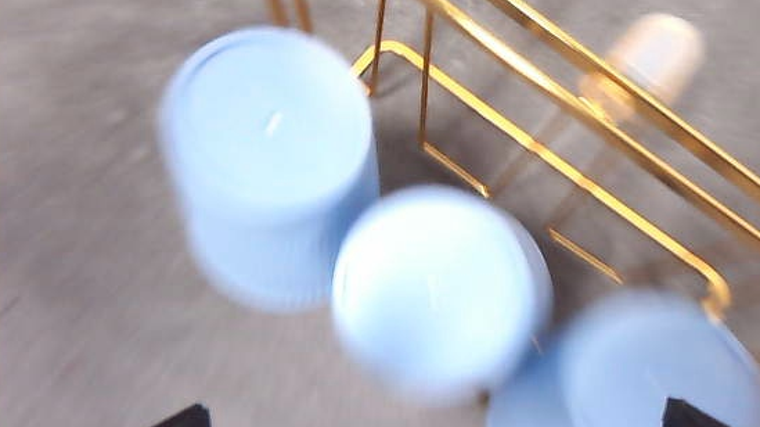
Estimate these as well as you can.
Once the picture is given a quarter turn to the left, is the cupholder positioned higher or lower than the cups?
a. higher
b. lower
a. higher
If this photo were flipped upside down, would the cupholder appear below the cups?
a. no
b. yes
b. yes
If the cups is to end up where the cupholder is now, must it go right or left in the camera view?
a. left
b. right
b. right
